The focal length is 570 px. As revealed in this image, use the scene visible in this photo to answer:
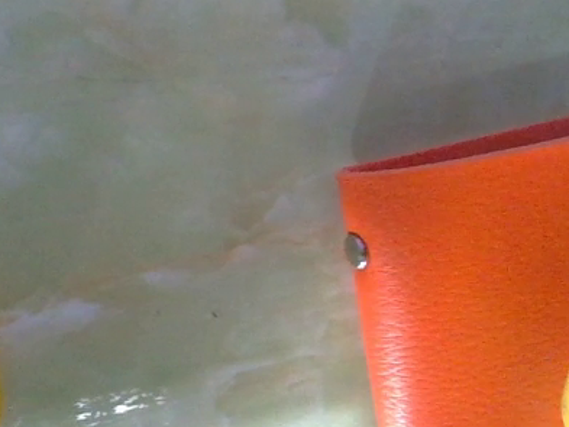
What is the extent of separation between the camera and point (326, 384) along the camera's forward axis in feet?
0.374

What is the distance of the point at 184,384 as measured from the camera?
0.107 m

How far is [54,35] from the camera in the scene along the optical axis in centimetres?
9.0

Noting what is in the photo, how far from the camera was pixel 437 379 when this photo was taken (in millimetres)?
105

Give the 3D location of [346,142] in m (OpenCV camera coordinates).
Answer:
(0.011, -0.013, 0.105)

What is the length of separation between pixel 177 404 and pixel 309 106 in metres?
0.060

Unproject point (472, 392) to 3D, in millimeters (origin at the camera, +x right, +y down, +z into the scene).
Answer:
(34, 32, 106)

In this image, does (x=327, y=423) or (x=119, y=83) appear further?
(x=327, y=423)

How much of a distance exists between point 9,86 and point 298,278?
6.0 cm

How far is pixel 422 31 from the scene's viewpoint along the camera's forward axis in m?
0.104

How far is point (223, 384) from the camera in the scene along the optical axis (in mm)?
109

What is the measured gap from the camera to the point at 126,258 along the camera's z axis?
100mm

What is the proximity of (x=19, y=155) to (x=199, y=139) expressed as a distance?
30mm

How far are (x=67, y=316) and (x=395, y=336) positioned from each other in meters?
0.058

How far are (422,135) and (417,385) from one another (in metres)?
0.046

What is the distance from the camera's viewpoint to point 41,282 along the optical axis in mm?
97

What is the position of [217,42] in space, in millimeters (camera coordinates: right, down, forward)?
(-12, -30, 96)

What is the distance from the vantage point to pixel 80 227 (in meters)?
0.097

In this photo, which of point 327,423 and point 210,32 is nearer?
point 210,32

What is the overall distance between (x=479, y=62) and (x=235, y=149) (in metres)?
0.050
